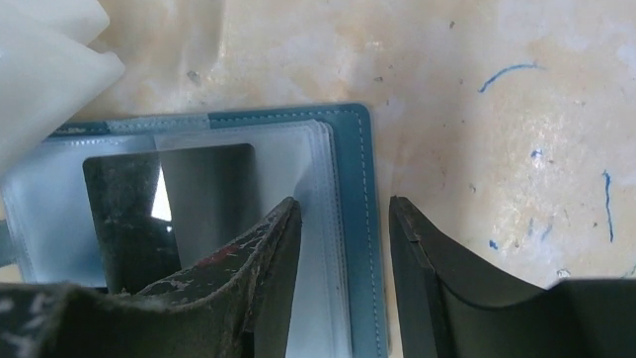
Lateral shift needed to align the end effector with the white tray at pixel (8, 93)? 10.1 cm to the left
How far ahead along the tool axis is the white tray at pixel (8, 93) from the TCP? 1.3 cm
